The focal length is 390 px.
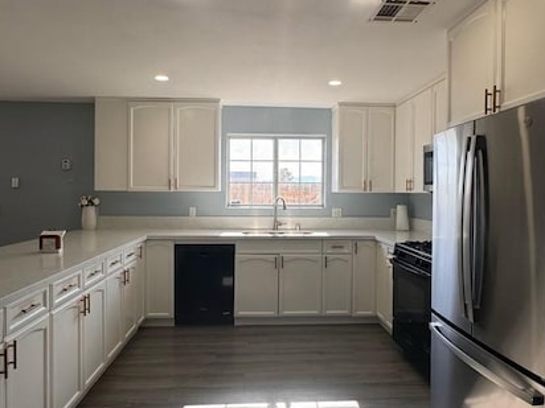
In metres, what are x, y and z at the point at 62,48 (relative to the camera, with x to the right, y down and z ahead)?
(-1.41, -1.05, 2.59)

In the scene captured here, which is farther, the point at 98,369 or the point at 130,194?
the point at 130,194

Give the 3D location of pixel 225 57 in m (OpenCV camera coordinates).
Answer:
(-0.33, -1.05, 2.74)

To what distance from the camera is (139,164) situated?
405 centimetres

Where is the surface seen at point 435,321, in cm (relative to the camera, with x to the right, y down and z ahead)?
(90, 65, 216)

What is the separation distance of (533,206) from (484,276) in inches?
15.4

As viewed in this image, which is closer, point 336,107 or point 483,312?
point 483,312

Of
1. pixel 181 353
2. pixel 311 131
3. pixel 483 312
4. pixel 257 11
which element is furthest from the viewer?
pixel 311 131

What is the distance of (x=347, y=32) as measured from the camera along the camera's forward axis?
228 centimetres

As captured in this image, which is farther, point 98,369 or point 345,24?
point 98,369

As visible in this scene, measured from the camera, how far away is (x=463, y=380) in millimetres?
1849

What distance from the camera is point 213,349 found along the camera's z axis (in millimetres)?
3281

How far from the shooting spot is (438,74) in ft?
10.2

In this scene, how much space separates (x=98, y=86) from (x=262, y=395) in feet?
9.81

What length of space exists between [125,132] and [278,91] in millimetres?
1652

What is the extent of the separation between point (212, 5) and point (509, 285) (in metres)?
1.86

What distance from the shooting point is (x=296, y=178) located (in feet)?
14.9

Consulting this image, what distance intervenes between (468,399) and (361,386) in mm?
957

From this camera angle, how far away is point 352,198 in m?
4.53

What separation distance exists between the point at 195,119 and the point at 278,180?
116 centimetres

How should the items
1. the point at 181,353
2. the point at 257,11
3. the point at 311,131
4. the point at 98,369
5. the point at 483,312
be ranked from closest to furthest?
the point at 483,312
the point at 257,11
the point at 98,369
the point at 181,353
the point at 311,131

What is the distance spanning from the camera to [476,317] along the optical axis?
1.71 m

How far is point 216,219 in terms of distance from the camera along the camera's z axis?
4430 millimetres
